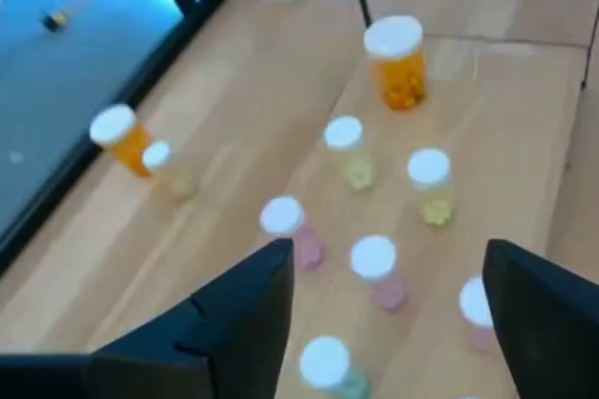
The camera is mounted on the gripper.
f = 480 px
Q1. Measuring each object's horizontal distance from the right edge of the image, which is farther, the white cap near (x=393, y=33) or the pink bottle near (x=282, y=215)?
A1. the pink bottle

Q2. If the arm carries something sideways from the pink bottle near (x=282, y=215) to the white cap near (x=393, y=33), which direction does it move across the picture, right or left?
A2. right

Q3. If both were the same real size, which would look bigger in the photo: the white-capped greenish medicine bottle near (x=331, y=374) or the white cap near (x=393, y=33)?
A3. the white-capped greenish medicine bottle

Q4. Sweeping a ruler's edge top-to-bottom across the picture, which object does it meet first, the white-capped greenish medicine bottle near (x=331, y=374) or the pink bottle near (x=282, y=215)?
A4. the pink bottle

